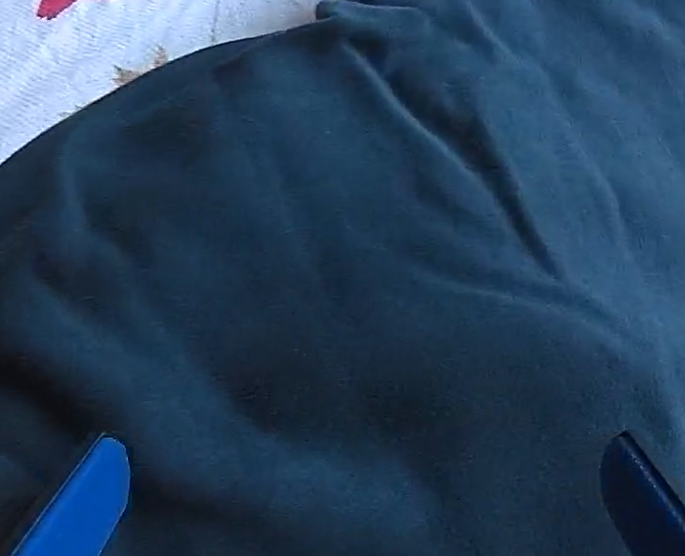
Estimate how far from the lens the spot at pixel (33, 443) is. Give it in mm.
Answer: 116 mm.
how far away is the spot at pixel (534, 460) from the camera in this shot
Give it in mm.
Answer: 124 mm.
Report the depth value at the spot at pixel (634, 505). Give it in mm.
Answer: 89 mm.
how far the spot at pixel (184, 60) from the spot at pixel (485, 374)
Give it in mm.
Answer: 115 mm.
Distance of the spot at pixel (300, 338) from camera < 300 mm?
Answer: Yep.
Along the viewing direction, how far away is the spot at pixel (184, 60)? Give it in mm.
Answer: 152 mm.
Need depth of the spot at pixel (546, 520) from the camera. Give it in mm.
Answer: 121 mm.
